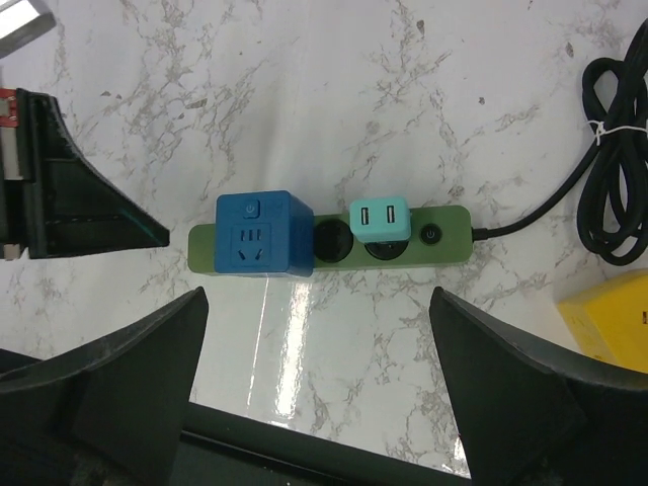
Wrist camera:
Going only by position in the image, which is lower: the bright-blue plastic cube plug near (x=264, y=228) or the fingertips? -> the fingertips
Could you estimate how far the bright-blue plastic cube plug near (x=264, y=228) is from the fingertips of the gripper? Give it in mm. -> 142 mm
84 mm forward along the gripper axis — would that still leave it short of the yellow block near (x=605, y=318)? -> no
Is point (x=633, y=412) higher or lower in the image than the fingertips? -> lower
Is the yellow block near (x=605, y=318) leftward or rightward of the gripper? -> right
